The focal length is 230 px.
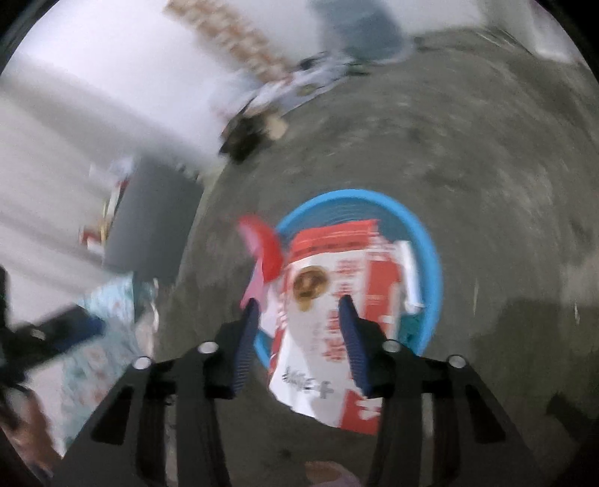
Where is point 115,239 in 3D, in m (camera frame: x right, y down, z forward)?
(-0.800, -0.038, 0.787)

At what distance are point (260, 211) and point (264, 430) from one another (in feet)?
2.154

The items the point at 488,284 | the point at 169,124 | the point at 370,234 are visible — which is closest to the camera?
the point at 370,234

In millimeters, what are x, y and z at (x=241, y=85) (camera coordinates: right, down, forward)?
(-274, -812, 917)

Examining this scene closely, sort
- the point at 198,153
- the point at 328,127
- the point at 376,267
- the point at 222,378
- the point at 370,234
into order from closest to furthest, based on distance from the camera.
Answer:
the point at 222,378
the point at 376,267
the point at 370,234
the point at 328,127
the point at 198,153

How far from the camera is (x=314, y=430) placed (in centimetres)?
38.6

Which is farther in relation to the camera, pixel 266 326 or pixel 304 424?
pixel 304 424

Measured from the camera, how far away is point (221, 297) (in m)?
0.731

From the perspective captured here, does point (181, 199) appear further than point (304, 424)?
Yes

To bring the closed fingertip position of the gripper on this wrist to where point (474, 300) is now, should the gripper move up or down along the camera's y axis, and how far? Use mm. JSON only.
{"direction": "down", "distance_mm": 51}

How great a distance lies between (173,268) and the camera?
1.023 m

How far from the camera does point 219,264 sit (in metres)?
0.800

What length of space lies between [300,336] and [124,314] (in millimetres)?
506

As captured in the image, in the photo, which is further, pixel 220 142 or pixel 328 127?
pixel 220 142

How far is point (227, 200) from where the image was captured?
924mm

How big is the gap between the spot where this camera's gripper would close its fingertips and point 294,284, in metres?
0.113

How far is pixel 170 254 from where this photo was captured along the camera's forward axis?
1.006 metres

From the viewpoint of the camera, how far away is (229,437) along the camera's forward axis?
51.2 centimetres

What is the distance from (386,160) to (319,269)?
15.85 inches

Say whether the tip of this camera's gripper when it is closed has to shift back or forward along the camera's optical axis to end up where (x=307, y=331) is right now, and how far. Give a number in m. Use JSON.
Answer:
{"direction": "forward", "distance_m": 0.077}

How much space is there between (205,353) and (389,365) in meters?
0.065

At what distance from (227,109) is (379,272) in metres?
1.108

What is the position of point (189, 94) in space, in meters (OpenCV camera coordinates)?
(-0.537, -0.771, 0.877)

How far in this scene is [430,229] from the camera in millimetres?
383

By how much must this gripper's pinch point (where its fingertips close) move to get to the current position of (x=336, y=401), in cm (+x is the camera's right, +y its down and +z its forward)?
(3.2, 8.8, 2.7)

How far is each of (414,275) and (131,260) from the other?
1.084m

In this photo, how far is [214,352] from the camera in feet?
0.241
